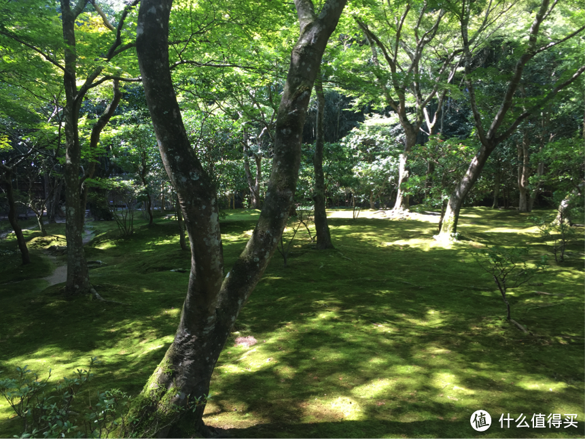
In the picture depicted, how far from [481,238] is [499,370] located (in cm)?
890

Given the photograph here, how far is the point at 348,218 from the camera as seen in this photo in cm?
1742

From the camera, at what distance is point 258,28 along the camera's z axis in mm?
6308

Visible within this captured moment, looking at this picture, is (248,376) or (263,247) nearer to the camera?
(263,247)

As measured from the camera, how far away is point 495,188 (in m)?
20.3

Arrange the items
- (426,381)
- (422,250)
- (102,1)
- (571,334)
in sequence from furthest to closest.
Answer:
1. (102,1)
2. (422,250)
3. (571,334)
4. (426,381)

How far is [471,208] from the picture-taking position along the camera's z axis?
2066cm

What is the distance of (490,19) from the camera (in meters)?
14.0

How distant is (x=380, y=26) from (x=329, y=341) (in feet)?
40.5

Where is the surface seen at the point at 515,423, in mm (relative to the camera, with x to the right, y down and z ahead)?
(1589, 1456, 2590)

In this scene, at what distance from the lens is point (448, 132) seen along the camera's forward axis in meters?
25.2

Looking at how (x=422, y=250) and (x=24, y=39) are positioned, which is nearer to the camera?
(x=24, y=39)

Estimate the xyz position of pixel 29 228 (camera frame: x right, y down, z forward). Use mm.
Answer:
(-13158, 458, 18172)

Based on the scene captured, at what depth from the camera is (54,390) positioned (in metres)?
3.37

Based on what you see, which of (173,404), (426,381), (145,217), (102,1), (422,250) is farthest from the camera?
(145,217)

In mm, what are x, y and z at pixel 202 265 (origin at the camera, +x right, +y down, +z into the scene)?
(-570, 289, 2291)

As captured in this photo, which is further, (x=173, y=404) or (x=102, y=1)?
(x=102, y=1)

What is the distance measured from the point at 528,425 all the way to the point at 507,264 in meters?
2.48

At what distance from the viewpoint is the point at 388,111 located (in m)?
28.6

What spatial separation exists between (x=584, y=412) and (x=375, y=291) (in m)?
4.04

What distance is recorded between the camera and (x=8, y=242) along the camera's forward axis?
13508mm

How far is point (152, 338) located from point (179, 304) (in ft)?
4.61

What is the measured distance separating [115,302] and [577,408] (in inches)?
246
